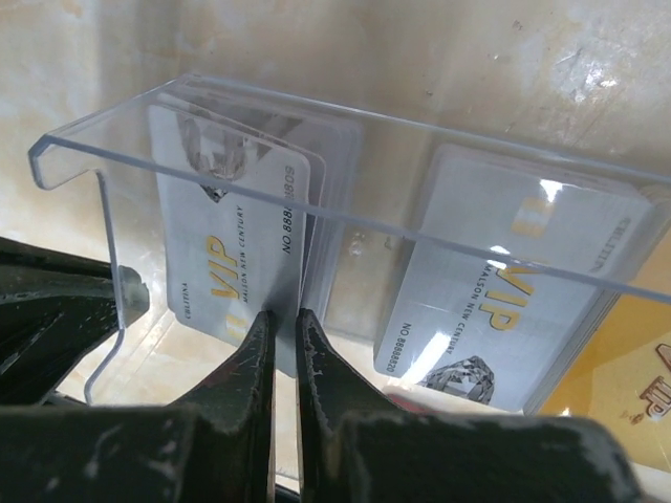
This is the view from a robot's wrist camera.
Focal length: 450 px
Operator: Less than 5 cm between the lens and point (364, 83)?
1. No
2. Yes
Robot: 1.
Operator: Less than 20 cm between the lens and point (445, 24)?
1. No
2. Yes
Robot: 2.
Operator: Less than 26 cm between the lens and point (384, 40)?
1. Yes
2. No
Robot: 1.
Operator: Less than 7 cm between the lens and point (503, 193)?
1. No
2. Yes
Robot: 1.
